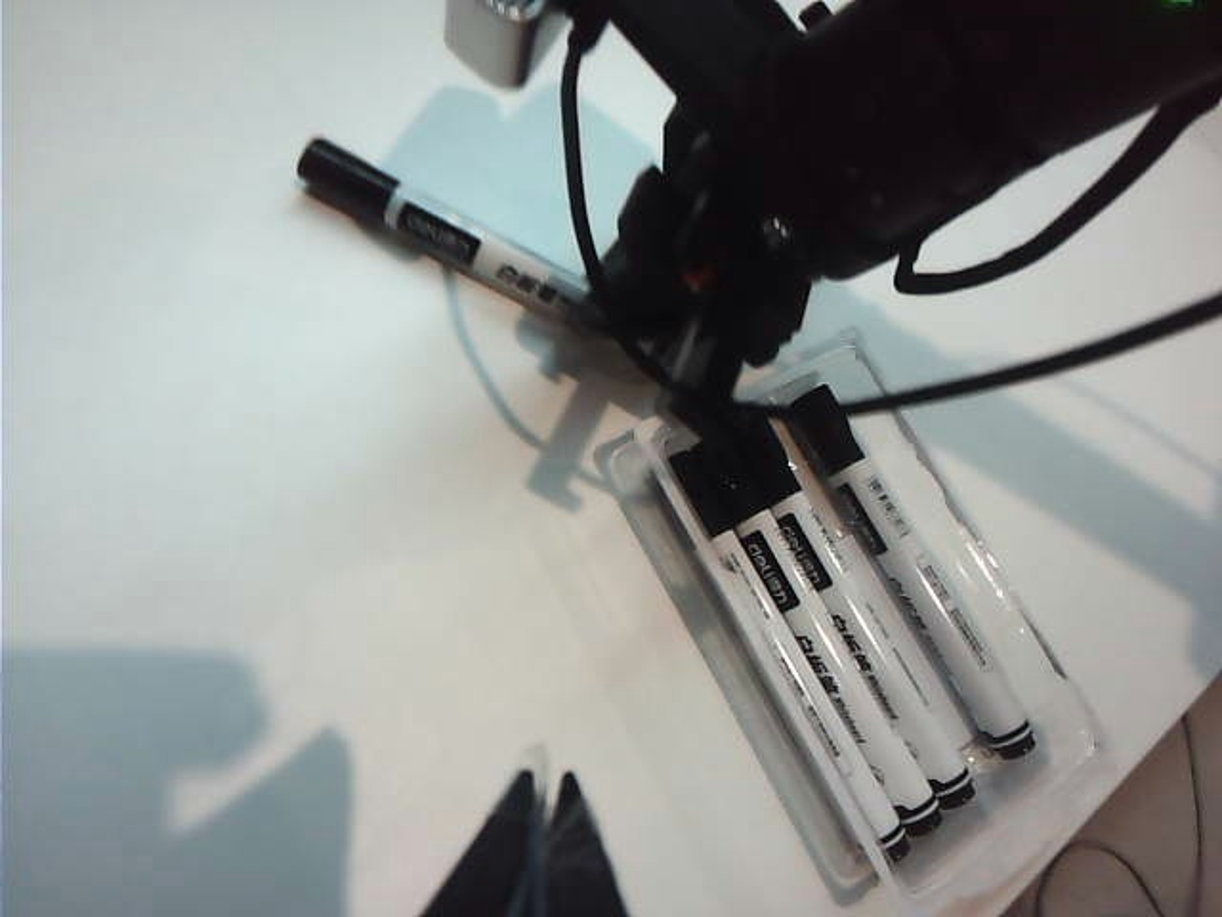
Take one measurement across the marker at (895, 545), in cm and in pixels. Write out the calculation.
True size ≈ 14.0 cm
Edge pixels: (802, 396), (1025, 752)
Size in pixels = √((1025 − 802)² + (752 − 396)²) = 420 px
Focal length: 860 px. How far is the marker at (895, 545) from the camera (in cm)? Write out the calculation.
Depth = focal length × true size / size in pixels = 860 × 14.0 / 420 = 28.7 cm
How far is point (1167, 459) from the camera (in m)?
0.383
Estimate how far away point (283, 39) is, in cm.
31.1
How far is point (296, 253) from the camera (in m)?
0.285
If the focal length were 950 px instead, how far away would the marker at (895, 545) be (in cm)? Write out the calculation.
Depth = focal length × true size / size in pixels = 950 × 14.0 / 420 = 31.7 cm
